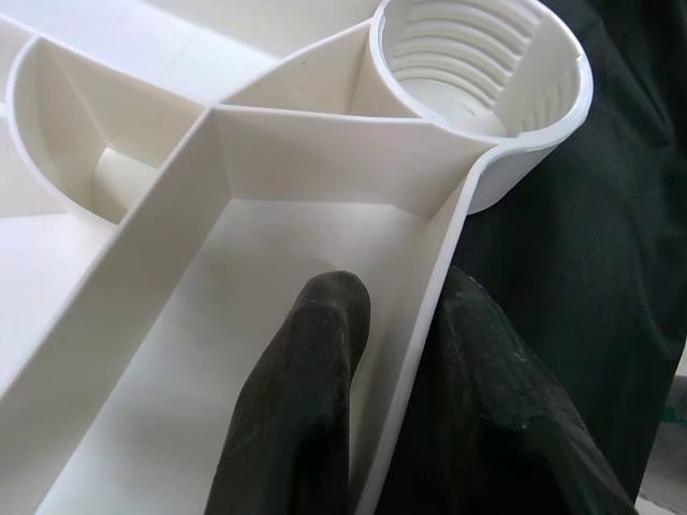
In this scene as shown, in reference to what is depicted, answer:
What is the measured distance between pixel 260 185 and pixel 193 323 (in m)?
0.041

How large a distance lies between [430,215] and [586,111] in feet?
0.145

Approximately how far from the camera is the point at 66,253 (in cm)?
12.9

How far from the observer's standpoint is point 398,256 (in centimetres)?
12.0

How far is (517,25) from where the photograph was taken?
0.117m

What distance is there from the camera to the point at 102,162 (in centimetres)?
13.5

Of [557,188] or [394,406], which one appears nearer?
[394,406]

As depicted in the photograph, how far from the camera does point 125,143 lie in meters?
0.129

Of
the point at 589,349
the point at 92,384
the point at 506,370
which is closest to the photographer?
the point at 506,370

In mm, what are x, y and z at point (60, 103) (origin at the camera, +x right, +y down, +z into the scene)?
(-75, -40, 111)

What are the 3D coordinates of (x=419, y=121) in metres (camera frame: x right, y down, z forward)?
(0.015, -0.029, 0.092)

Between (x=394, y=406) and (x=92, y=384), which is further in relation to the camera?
(x=92, y=384)

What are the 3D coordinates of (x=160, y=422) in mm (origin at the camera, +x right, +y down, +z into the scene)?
(-45, 39, 103)

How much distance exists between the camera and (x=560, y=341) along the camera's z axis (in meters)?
0.112

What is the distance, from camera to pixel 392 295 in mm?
116

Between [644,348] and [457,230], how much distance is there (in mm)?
74

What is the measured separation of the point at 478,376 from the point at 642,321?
86 mm

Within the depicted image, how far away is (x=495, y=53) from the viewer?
0.127 m

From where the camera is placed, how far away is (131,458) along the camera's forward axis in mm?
99

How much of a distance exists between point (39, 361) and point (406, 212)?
0.091m

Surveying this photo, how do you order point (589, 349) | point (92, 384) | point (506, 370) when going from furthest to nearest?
point (589, 349)
point (92, 384)
point (506, 370)

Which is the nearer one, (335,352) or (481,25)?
(335,352)

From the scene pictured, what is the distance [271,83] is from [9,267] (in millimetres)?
94
